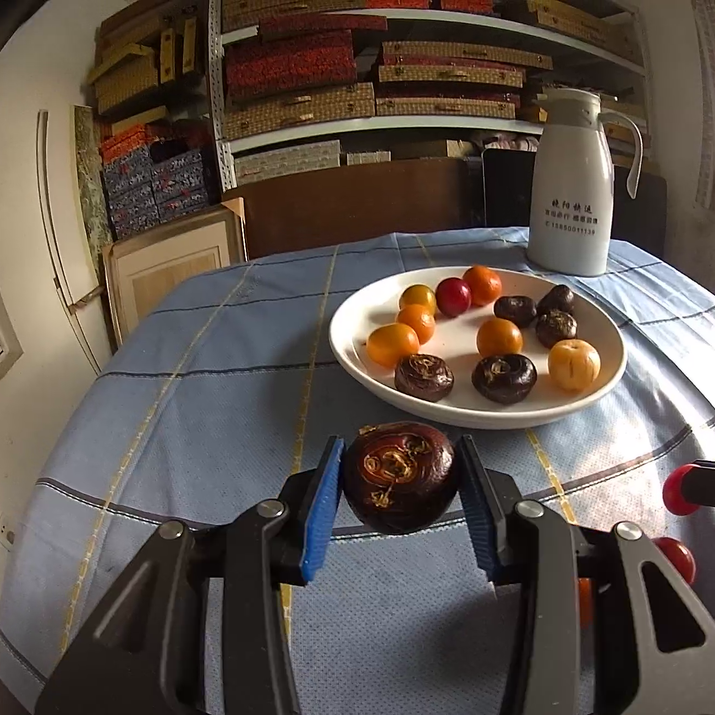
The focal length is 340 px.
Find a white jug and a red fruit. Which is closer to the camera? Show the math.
White jug: at (573, 180), depth ≈ 38.9 cm
Red fruit: at (454, 293), depth ≈ 32.4 cm
Compare the depths: 32.4 < 38.9
Closer: red fruit
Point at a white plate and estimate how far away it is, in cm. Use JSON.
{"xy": [371, 306], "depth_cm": 33.5}
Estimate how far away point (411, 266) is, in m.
0.505
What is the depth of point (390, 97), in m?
0.919
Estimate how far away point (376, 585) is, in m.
0.141
